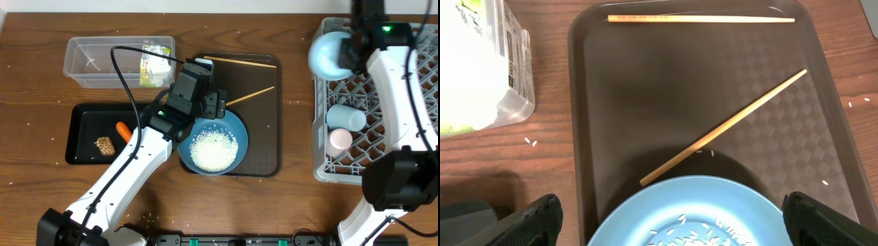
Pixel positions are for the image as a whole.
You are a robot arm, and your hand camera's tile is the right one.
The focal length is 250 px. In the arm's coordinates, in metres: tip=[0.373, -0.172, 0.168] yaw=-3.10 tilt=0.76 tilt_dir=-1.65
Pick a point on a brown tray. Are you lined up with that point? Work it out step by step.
Brown tray: at (827, 132)
Spot straight below the gripper: (654, 200)
Offset right in the picture ≈ 0.202 m
Offset up in the picture ≈ 0.076 m
Picture right, in the arm's axes = (cos(yaw), sin(yaw)) = (cos(-3.10), sin(-3.10)) = (-0.999, -0.042)
Picture up, in the arm's axes = (-sin(yaw), cos(yaw)) = (0.042, -0.999)
Move = offset right × picture right + offset up × picture up = 0.202 × (-0.999, -0.042) + 0.076 × (0.042, -0.999) = (-0.199, -0.084) m
New position = tip + move = (0.373, -0.172) + (-0.199, -0.084) = (0.174, -0.256) m
Distance to move = √((-0.199)² + (-0.084)²) = 0.216 m
Lined up (within 0.02 m)? 0.216 ≥ 0.02, so no
